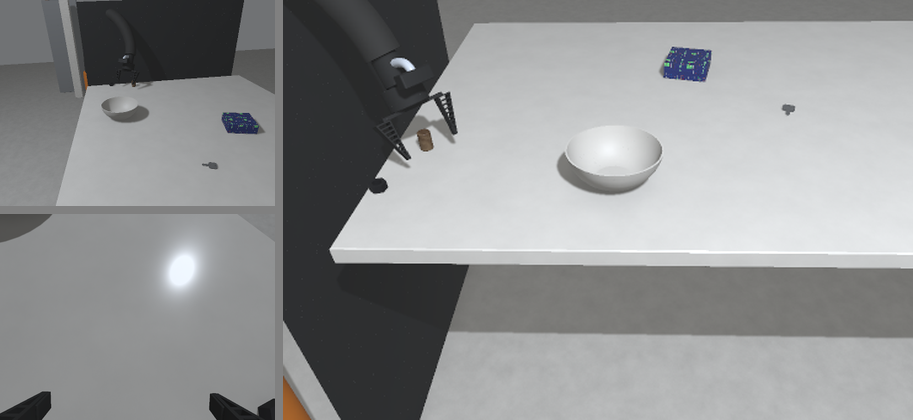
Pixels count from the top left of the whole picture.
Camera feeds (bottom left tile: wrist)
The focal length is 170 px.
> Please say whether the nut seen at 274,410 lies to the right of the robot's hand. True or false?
true
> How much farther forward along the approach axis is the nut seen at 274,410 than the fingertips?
Close to 14 millimeters.
